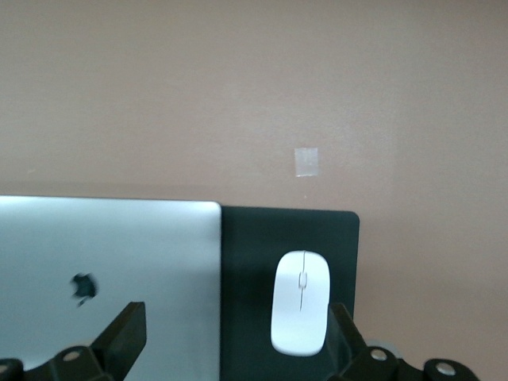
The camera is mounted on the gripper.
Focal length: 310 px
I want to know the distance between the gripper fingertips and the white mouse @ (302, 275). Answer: 17.1 centimeters
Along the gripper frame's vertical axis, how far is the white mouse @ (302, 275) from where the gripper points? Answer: 3.8 centimeters down
